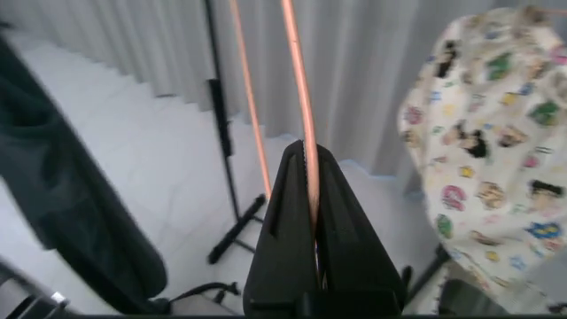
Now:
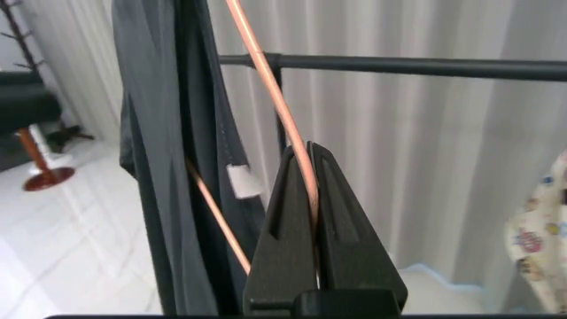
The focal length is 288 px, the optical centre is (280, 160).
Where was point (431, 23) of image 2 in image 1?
out of view
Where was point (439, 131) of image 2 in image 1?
[373, 29]
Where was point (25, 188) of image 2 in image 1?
out of view
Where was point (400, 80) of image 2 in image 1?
out of view
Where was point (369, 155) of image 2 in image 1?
[310, 53]
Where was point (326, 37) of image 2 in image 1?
out of view
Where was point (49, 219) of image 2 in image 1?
out of view
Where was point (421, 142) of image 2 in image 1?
[356, 40]
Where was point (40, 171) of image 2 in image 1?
out of view
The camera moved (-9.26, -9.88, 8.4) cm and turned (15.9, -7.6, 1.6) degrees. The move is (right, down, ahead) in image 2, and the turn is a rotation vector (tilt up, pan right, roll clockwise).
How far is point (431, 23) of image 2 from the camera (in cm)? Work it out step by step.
Same point in image 1: out of view, so can't triangulate
Estimated depth ≈ 87.8 cm
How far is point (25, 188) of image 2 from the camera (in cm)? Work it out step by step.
Same point in image 1: out of view, so can't triangulate
Estimated depth ≈ 263.5 cm
